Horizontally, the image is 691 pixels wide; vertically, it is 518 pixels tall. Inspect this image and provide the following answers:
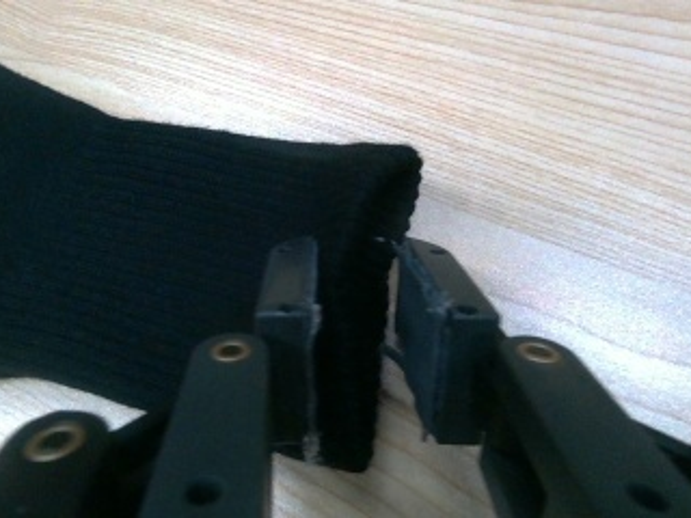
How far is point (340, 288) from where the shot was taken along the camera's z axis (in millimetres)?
87

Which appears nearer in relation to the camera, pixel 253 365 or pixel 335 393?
pixel 253 365

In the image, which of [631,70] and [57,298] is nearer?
[57,298]

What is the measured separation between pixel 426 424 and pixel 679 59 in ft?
0.45

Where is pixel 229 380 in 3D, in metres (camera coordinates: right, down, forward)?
(-0.015, 0.016, 0.061)

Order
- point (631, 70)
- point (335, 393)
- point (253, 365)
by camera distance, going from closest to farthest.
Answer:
point (253, 365) → point (335, 393) → point (631, 70)

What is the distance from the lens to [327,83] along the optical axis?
0.15 m

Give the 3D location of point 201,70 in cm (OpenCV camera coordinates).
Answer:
(-4.8, -6.3, 15.2)

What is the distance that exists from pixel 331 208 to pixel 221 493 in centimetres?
6.1

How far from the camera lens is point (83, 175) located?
114 mm

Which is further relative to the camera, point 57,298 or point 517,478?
point 57,298

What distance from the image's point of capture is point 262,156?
0.11m

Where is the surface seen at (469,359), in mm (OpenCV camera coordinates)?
(19, 16, 74)

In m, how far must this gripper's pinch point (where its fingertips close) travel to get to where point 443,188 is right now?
0.04

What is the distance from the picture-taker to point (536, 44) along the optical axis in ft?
0.49

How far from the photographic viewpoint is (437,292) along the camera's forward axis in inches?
3.05

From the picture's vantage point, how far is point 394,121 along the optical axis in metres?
0.14

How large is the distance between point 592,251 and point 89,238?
4.82 inches

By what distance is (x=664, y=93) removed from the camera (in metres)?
0.14

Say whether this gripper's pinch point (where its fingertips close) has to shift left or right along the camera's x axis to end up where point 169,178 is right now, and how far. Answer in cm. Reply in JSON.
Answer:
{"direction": "left", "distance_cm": 4.2}

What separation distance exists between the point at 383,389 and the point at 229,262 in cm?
4.2

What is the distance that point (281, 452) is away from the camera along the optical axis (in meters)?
0.09

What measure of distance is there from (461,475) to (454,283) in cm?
4.9

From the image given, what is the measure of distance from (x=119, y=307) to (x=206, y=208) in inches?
1.11

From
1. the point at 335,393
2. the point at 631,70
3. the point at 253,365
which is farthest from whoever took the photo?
the point at 631,70

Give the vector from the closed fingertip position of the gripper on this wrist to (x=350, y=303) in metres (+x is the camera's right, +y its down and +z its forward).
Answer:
(0.001, 0.002, -0.025)

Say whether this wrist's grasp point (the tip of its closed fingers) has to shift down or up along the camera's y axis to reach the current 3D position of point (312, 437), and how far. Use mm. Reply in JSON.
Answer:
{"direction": "down", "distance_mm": 23}
